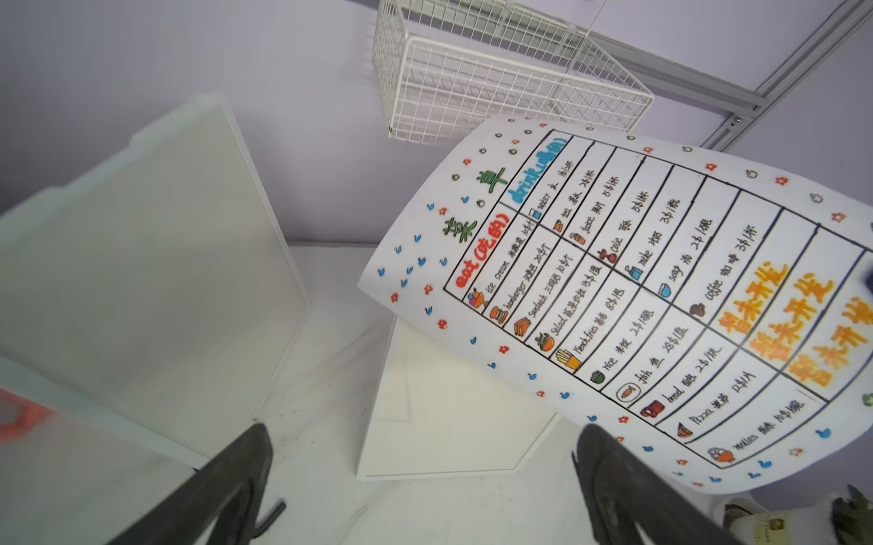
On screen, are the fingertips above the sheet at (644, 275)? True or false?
False.
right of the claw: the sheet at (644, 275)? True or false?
true
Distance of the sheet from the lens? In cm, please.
18 cm.
